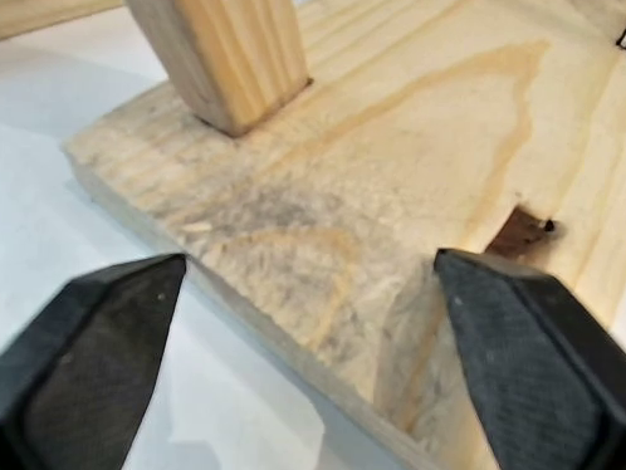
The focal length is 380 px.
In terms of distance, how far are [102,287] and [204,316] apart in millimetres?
63

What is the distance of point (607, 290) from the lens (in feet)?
0.35

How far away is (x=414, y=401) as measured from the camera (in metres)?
0.09

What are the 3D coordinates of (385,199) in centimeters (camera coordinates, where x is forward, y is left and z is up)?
(11.5, -2.1, 1.1)

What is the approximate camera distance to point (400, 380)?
8.9 cm

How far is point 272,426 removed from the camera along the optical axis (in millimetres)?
110

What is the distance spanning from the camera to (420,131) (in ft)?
0.43

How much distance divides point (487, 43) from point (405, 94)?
0.169ft

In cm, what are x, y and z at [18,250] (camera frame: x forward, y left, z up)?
(13.0, 10.3, -0.6)

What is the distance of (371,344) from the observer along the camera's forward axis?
0.09 metres

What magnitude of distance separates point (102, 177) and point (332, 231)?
7.2cm

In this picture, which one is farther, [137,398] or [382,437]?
[382,437]

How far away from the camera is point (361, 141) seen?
127 mm

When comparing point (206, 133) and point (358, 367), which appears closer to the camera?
point (358, 367)

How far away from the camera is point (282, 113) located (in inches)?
5.20

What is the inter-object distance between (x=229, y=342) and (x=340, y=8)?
149 mm

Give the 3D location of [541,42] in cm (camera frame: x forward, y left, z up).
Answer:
(16.5, -9.4, 8.0)

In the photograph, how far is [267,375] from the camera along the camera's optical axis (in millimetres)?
118

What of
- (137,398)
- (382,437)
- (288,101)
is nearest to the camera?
(137,398)

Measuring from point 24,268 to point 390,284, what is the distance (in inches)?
4.81

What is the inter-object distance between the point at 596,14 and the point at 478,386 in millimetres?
193

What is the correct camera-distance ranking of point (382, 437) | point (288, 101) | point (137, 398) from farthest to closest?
point (288, 101)
point (382, 437)
point (137, 398)

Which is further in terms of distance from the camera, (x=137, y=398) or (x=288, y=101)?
(x=288, y=101)
